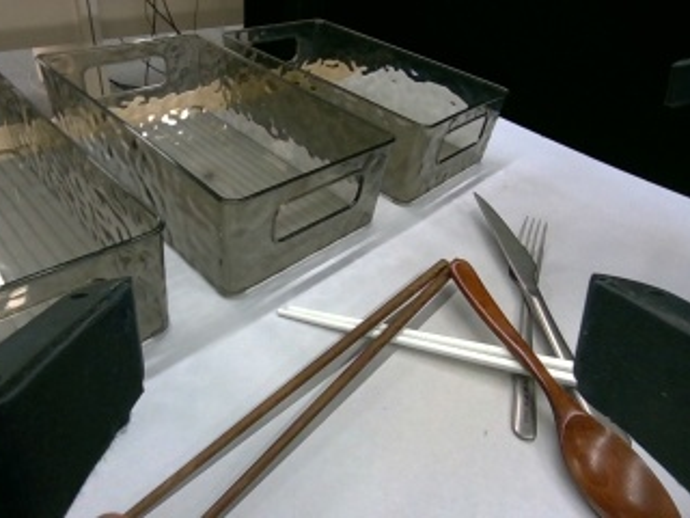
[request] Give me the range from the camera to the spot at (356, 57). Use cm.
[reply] approximately 55.2 cm
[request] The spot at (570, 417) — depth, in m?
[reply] approximately 0.255 m
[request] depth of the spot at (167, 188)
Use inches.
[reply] approximately 11.6 in
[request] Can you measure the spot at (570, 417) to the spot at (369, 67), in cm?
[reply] approximately 43.4 cm
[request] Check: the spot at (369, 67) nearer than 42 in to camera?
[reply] yes
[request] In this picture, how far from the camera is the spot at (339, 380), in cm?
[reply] approximately 26.1 cm
